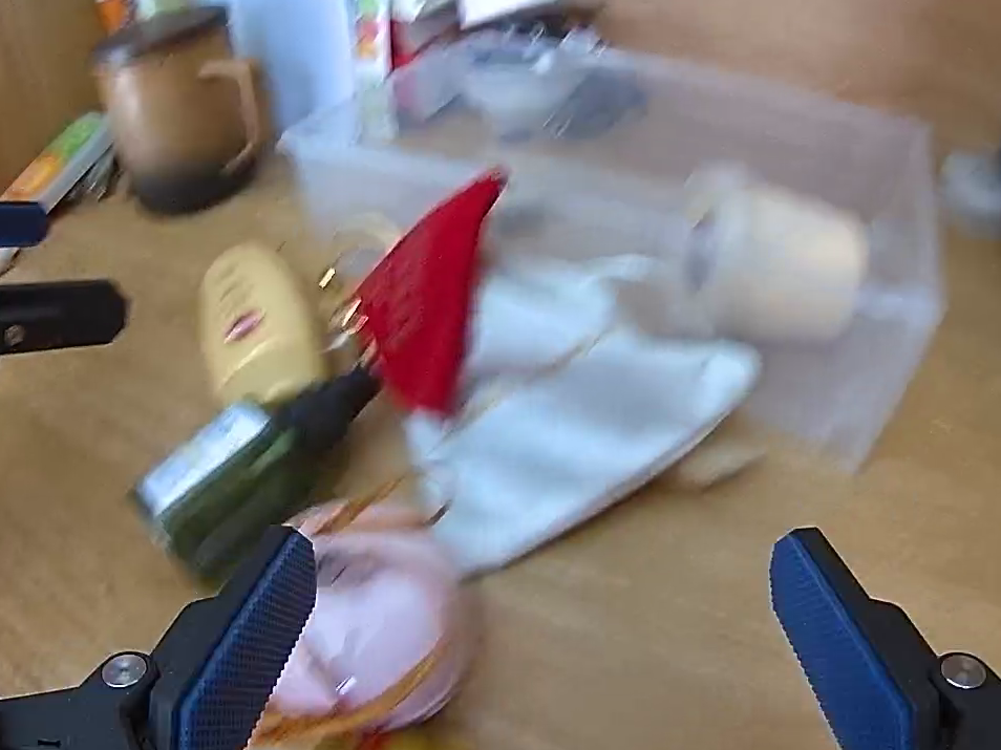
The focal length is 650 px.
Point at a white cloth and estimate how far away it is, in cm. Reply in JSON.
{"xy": [581, 406], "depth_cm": 19.3}
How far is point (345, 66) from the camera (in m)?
0.374
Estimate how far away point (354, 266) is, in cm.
28.7
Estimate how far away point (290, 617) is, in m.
0.095
